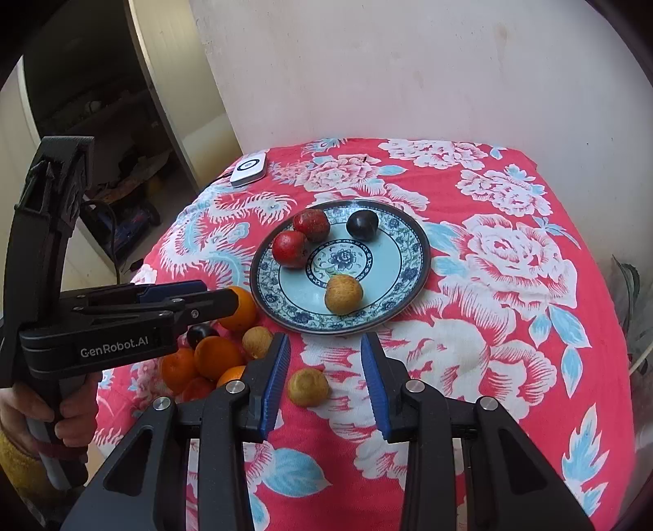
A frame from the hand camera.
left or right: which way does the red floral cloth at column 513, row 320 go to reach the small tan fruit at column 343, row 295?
Left.
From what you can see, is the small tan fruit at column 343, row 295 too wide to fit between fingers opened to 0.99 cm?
Yes.
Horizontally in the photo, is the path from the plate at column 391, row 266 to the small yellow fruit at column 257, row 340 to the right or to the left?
Left.
